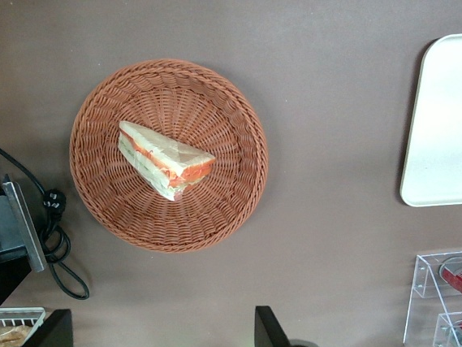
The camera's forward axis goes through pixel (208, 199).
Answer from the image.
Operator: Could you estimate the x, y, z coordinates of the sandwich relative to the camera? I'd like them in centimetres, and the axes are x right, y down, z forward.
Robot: (-5.8, -5.3, 42.2)
